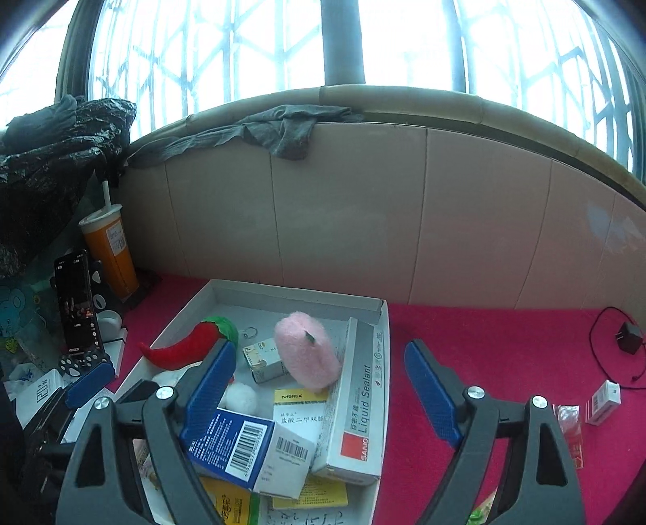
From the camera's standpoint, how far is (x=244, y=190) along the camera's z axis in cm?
32.8

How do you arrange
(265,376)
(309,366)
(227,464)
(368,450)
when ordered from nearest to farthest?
(227,464)
(368,450)
(309,366)
(265,376)

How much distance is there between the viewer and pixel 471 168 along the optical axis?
246mm

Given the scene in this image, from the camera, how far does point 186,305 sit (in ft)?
0.973

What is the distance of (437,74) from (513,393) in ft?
1.745

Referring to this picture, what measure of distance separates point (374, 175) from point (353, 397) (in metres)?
0.245

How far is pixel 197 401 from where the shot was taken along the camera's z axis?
0.069m

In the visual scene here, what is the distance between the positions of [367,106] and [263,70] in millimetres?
335

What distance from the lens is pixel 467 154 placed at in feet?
0.786

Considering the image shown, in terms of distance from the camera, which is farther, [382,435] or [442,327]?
[442,327]

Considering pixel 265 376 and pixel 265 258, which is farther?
pixel 265 258

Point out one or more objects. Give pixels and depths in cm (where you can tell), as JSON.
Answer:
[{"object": "red sachet", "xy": [571, 424]}, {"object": "blue carton", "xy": [238, 444], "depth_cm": 12.7}, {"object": "orange cup", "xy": [109, 250], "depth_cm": 29.8}, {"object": "paw stand", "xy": [99, 302]}, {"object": "white box", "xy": [283, 291], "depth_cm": 33.3}, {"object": "red chili plush", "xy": [182, 347], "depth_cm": 23.7}]

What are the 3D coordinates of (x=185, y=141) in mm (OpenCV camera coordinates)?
(-203, -201, 300)

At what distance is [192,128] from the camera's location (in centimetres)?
30.3

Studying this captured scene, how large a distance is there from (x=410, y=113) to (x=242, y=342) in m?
0.366

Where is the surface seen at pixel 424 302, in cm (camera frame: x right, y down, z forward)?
(16.0, 4.3, 35.5)

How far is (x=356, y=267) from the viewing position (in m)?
0.352

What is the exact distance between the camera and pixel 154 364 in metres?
0.230
